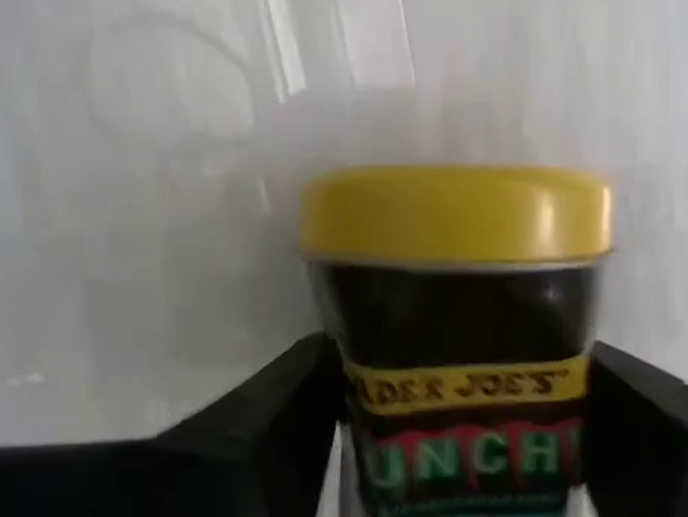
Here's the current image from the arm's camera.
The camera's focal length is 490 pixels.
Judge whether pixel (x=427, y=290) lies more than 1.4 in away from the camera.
Yes.
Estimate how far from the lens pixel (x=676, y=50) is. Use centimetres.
9.1 cm.
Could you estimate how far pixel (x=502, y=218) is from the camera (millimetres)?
69 mm.
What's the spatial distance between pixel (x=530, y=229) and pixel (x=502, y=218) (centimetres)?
0.5 cm.
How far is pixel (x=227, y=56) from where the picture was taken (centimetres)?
9.8 cm.
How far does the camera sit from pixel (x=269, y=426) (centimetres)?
6.4 cm.
